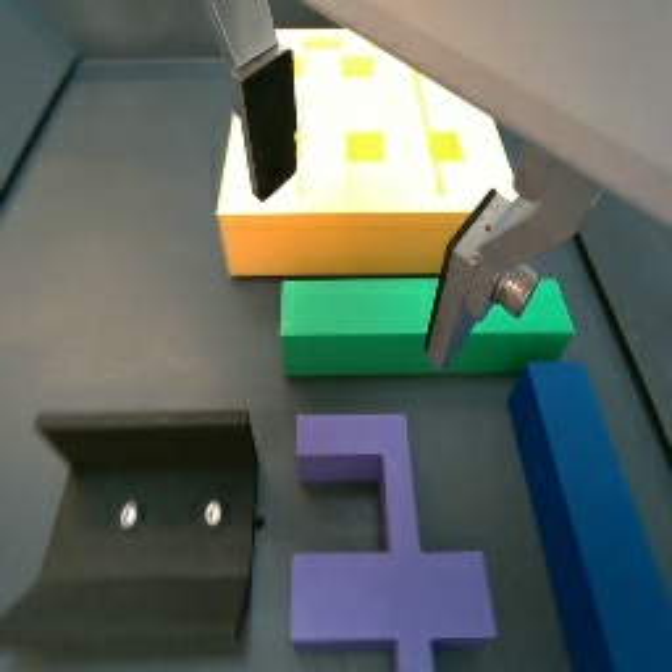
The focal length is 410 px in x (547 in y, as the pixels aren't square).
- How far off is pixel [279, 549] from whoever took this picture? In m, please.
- It's about 0.244 m away.
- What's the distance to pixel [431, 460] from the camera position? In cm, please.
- 27.1 cm, roughly.
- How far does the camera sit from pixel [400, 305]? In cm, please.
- Approximately 28.4 cm.
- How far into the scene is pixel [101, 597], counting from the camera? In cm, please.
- 21.4 cm, roughly.
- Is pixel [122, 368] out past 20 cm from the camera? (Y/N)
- Y
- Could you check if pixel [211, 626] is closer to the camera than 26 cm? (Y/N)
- Y
